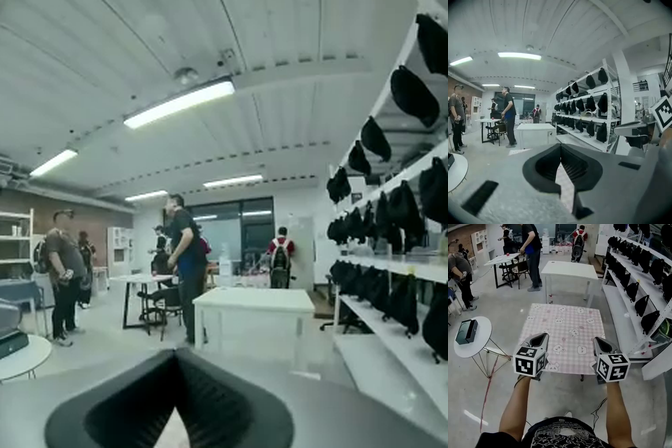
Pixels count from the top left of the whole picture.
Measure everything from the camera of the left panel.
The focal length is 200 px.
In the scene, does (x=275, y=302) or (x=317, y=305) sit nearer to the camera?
(x=275, y=302)

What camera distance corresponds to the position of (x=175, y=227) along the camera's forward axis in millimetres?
2056

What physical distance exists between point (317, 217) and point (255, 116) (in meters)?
3.104

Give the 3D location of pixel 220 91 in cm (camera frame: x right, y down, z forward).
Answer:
(0.5, -117.2, 170.6)

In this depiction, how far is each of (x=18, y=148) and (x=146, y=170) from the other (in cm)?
246.8

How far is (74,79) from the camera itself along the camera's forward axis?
57.96 inches

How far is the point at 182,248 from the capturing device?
1.947 meters

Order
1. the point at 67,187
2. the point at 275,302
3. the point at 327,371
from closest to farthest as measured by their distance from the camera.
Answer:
the point at 275,302
the point at 327,371
the point at 67,187

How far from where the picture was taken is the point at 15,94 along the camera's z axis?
129.6cm

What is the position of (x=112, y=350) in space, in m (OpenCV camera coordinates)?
(-1.198, 1.416, 1.788)

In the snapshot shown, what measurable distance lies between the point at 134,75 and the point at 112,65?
236 mm

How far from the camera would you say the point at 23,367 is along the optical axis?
0.438 m

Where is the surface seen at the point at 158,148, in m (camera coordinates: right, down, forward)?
(-1.049, -1.306, 3.252)

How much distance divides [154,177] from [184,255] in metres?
2.919

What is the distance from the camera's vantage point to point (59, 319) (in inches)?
69.58

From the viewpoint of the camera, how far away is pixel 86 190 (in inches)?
179.79

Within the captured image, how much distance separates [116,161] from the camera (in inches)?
136.02

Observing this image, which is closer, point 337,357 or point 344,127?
point 337,357

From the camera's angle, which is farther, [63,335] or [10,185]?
[10,185]

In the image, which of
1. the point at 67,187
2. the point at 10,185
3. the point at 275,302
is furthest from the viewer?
the point at 67,187

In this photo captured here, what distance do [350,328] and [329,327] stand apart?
0.942 feet

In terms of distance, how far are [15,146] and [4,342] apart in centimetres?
323.9

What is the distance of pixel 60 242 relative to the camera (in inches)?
72.99
